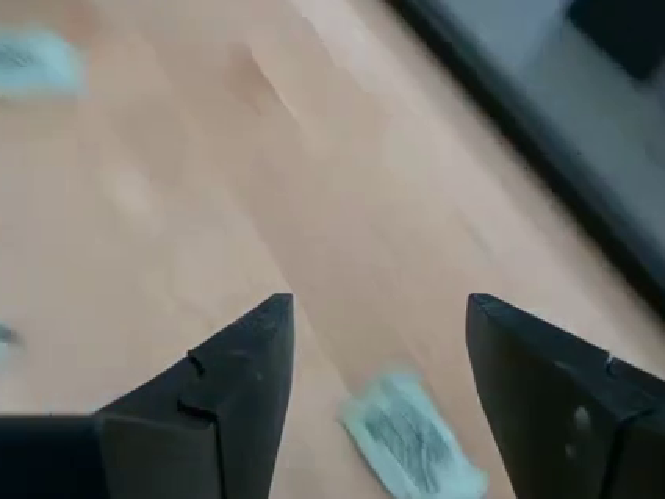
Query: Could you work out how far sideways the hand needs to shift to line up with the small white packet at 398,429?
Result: 1.3 cm right.
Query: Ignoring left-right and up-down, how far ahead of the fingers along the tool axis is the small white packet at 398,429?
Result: Approx. 4.4 cm.
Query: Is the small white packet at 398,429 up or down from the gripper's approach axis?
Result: Down.
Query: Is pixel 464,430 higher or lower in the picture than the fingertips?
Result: Lower.
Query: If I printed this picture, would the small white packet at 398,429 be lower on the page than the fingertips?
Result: Yes.
